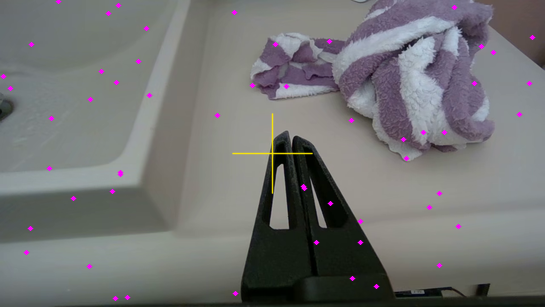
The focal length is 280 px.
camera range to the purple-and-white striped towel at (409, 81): 192 mm
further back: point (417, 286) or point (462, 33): Point (462, 33)
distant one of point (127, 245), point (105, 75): Point (105, 75)
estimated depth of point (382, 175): 219 mm
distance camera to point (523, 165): 219 mm
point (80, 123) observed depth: 311 mm
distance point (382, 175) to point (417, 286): 82 mm
